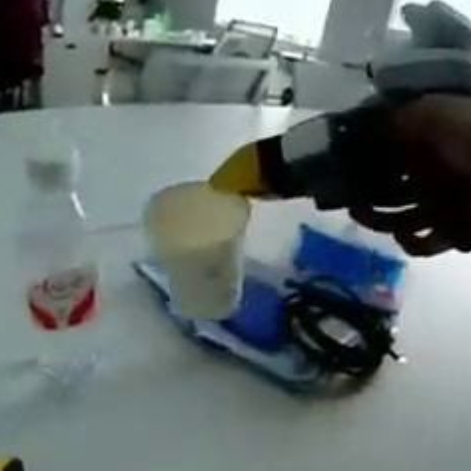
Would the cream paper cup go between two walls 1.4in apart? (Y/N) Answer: N.
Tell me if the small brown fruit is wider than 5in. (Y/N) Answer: I can't answer that: there isn't a small brown fruit in the photo.
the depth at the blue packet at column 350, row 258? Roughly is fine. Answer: 19in.
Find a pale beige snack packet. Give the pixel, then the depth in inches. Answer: This photo doesn't show any pale beige snack packet.
